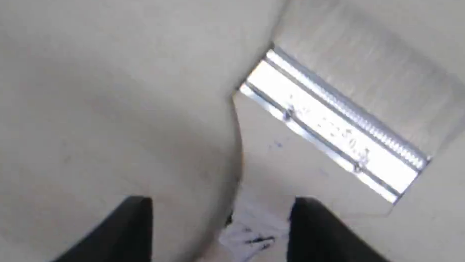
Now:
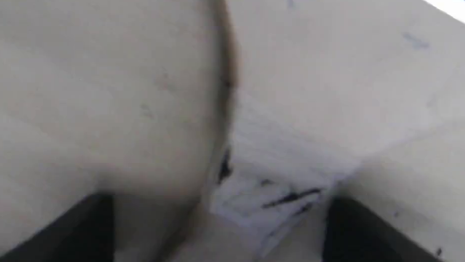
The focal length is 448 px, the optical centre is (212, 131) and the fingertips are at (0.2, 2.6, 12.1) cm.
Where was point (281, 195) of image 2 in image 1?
[254, 238]
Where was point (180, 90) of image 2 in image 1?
[212, 179]
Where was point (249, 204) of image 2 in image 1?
[237, 240]
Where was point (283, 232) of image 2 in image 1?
[253, 260]
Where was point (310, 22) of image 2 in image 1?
[278, 157]
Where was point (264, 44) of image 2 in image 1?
[256, 163]
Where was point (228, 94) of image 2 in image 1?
[236, 185]
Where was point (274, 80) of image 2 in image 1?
[259, 180]
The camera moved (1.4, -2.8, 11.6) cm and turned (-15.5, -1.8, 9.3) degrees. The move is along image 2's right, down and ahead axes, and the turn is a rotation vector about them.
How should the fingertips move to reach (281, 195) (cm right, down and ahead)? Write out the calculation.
Match in image 1: (254, 238)
Lens distortion: small
Corrected for the turn = (254, 238) rotated by (15.5, 1.8, -9.3) degrees = (274, 106)
Disparity in y = 106 - 195 = -89 px
Pixels from centre = 106 - 131 = -25 px
Depth = (focal length × move down - pixels from centre × move ahead) / disparity = (448 × (-2.8) - (-25) × 11.6) / (-89) = (-1254.4 - (-290)) / (-89) = -964.4 / (-89) = 10.8 cm
Right of the camera = (x - centre x) × depth / focal length = (281 - 212) × 10.8 / 448 = 1.7 cm
Down from the camera = (y - centre y) × depth / focal length = (195 - 131) × 10.8 / 448 = 1.5 cm
Offset = (right, down, depth) - fingertips = (1.7, 1.5, 10.8) - (0.2, 2.6, 12.1) = (1.5, -1.1, -1.3) cm
Between the fingers? maybe
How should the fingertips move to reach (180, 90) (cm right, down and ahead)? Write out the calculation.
Match in image 1: (212, 179)
Lens distortion: small
Corrected for the turn = (212, 179) rotated by (15.5, 1.8, -9.3) degrees = (224, 56)
Disparity in x = 224 - 180 = 44 px
Pixels from centre = 224 - 212 = 12 px
Depth = (focal length × move right - pixels from centre × move ahead) / disparity = (448 × 1.4 - 12 × 11.6) / 44 = (627.2 - 139.2) / 44 = 488 / 44 = 11.1 cm
Right of the camera = (x - centre x) × depth / focal length = (180 - 212) × 11.1 / 448 = -0.8 cm
Down from the camera = (y - centre y) × depth / focal length = (90 - 131) × 11.1 / 448 = -1.0 cm
Offset = (right, down, depth) - fingertips = (-0.8, -1.0, 11.1) - (0.2, 2.6, 12.1) = (-1.0, -3.6, -1.0) cm
Between the fingers? no
